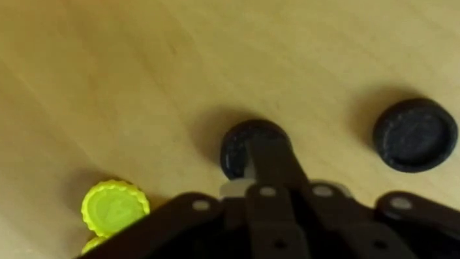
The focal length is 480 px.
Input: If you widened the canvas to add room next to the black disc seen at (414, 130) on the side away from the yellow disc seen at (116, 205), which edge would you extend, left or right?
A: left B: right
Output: B
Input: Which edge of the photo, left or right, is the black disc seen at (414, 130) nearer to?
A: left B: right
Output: B
